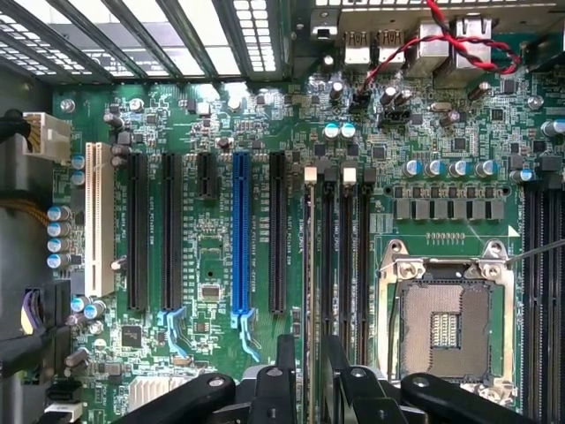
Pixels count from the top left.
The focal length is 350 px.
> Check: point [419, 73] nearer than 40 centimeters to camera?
Yep.
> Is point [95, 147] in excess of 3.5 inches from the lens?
Yep.
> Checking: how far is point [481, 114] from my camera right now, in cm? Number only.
19.6
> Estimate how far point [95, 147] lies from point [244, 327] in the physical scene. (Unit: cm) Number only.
12.8
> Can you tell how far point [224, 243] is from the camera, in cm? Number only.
20.3
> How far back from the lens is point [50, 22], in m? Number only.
0.142
